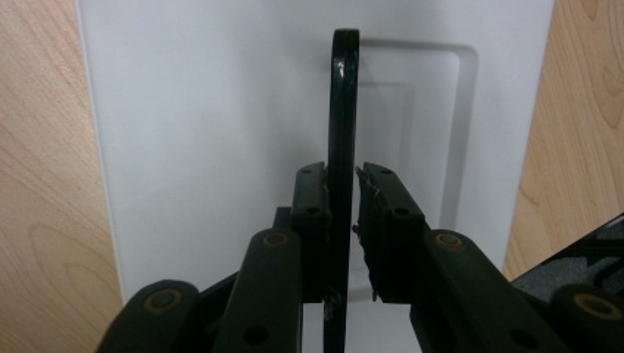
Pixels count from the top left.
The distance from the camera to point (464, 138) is 16.9 cm.
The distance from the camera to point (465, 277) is 6.1 cm.
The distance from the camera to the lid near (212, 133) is 14.0 cm.
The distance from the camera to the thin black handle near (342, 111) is 8.4 cm.
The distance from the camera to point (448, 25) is 15.0 cm.
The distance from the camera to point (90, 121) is 12.8 cm.
